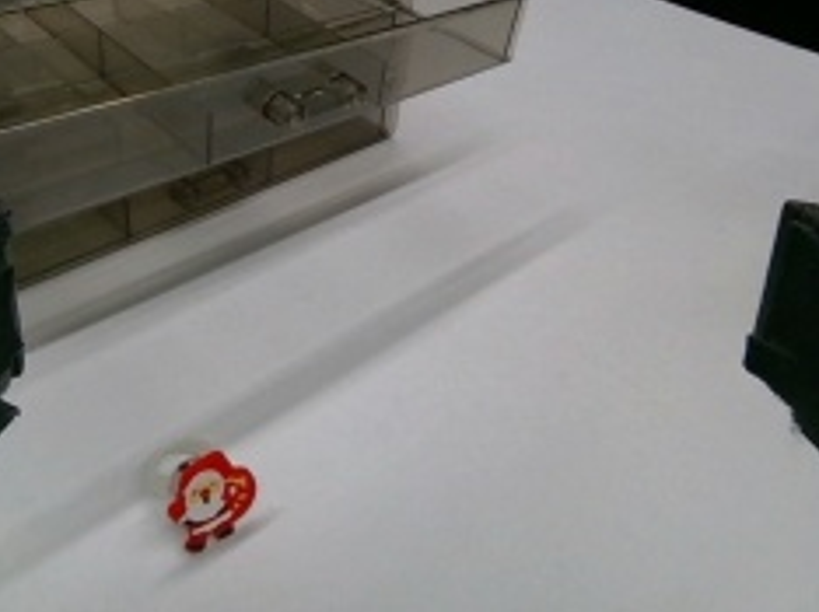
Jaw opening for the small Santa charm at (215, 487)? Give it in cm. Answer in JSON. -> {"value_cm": 2.2}
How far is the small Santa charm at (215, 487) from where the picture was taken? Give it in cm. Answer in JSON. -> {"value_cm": 19.9}
